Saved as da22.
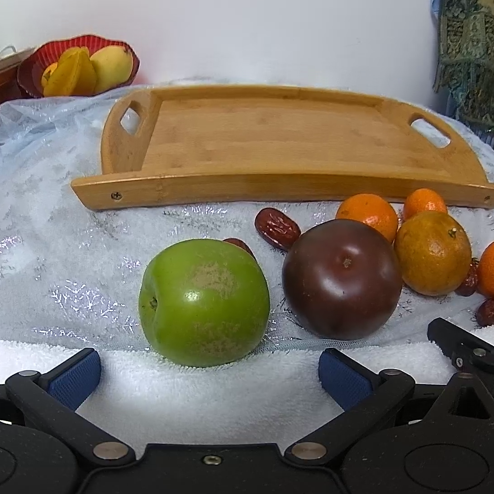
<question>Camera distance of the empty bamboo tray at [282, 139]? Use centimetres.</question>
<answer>30.3</answer>
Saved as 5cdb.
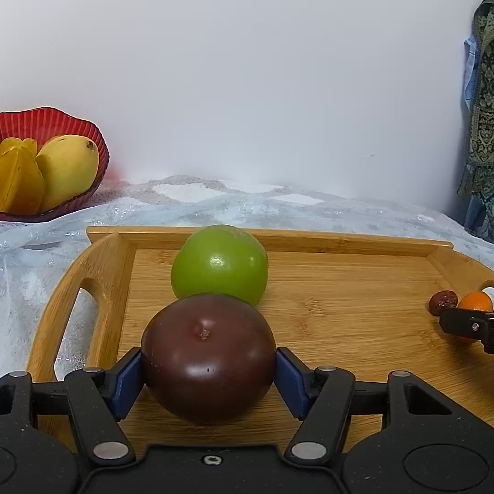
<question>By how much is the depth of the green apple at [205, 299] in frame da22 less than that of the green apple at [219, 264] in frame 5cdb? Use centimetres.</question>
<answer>5.8</answer>
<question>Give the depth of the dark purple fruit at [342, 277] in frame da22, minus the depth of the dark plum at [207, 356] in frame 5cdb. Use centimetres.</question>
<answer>2.5</answer>
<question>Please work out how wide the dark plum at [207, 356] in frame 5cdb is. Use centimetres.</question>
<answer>5.5</answer>
